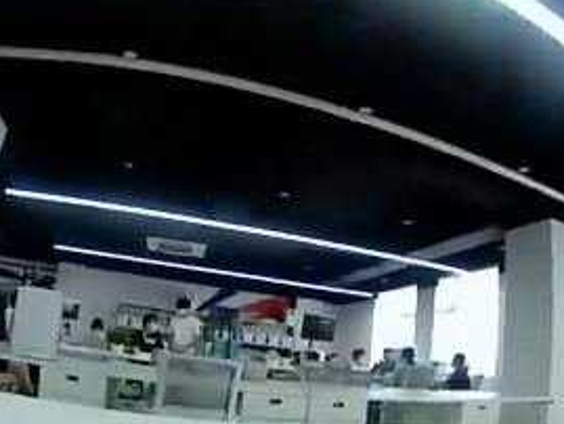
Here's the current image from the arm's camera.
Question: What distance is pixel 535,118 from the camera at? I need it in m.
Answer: About 2.838 m.

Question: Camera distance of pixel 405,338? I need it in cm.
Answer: About 530.6 cm.

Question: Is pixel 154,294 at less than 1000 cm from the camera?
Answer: Yes.

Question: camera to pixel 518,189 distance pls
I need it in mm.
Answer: About 3816 mm.

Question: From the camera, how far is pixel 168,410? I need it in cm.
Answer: About 207.0 cm.

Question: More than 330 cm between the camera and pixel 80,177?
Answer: Yes.

